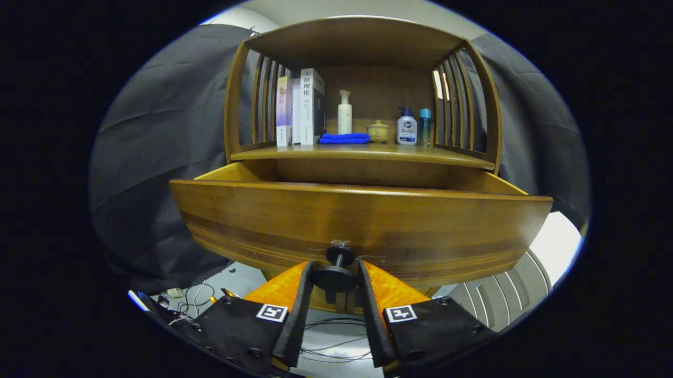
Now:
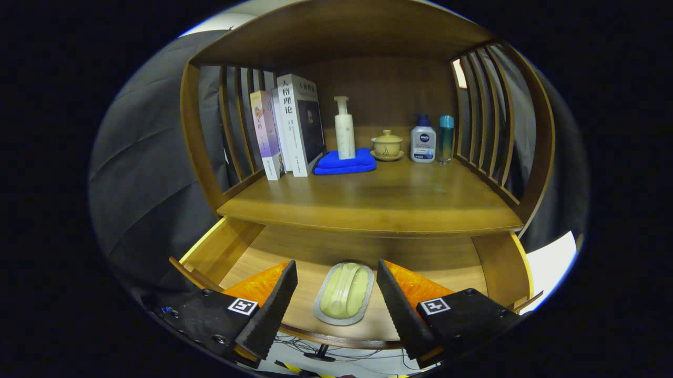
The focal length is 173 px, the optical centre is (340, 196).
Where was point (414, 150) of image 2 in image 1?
[400, 134]
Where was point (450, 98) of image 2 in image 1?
[430, 100]
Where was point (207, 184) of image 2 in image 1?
[231, 131]
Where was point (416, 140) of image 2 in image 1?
[401, 126]
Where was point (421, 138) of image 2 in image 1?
[405, 125]
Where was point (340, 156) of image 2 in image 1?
[340, 133]
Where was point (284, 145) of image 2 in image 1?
[296, 119]
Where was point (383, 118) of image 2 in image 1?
[375, 114]
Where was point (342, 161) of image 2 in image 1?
[342, 135]
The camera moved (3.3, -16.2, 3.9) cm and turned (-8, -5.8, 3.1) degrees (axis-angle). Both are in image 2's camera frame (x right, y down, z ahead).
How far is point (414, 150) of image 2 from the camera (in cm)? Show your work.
Match in image 1: (400, 134)
Lens distortion: too large to triangulate
Estimated depth ≈ 38.6 cm
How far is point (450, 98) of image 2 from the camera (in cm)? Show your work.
Match in image 1: (430, 100)
Lens distortion: too large to triangulate
Estimated depth ≈ 33.9 cm
